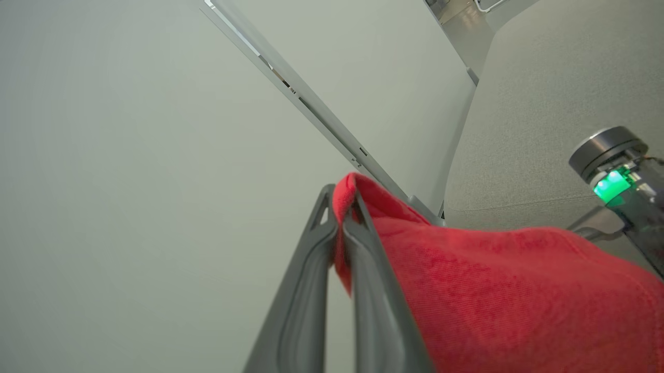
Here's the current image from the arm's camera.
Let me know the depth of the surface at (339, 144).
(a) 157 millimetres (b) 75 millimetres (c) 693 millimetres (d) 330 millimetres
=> c
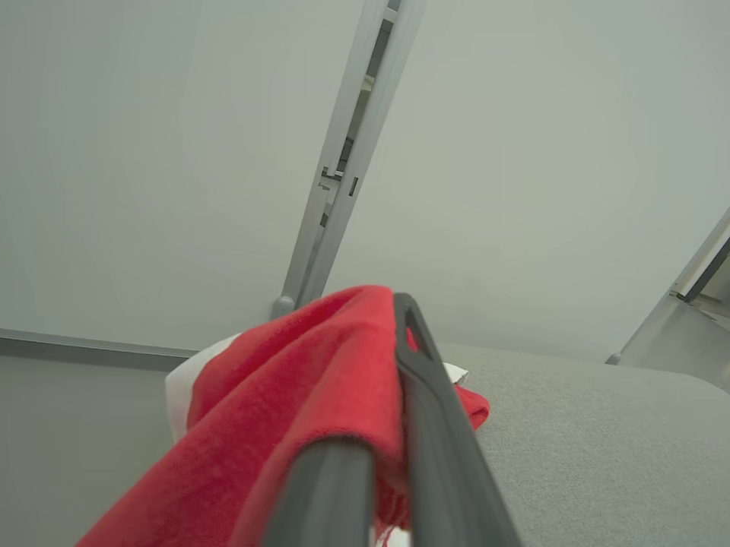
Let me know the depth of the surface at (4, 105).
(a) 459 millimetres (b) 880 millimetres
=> a
